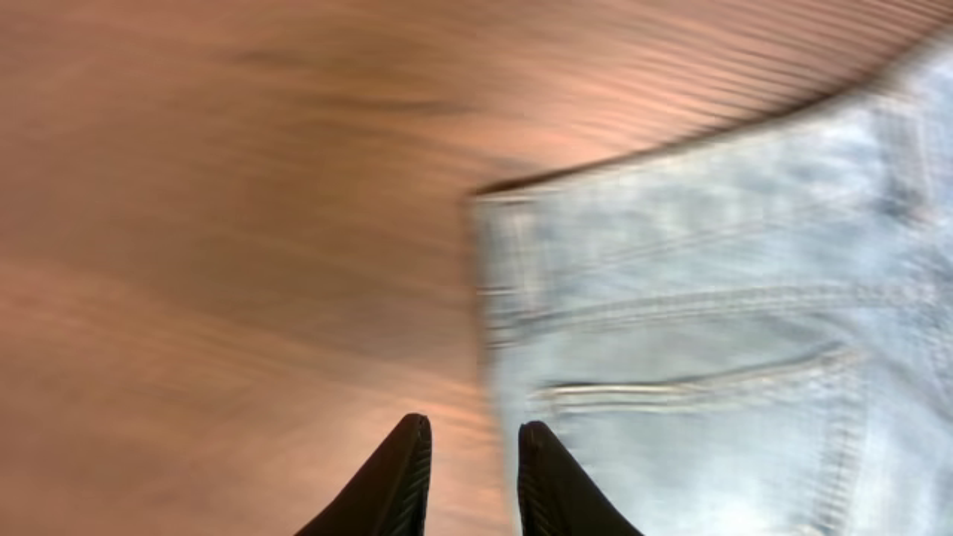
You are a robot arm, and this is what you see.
Estimate from the photo: is the back pocket at (716,454) more than 0.09 m from the gripper's fingertips in a straight line?
Yes.
With respect to the picture, does the faded light-blue denim jeans at (719,273) head down or up to reach the back pocket at (716,454)?
down
Which sideways move, left or right, gets the gripper away from the faded light-blue denim jeans at (719,273)?
left
If we drive the gripper forward 0.05 m, do the fingertips go past the point where they'd be even with the faded light-blue denim jeans at (719,273)?
No.
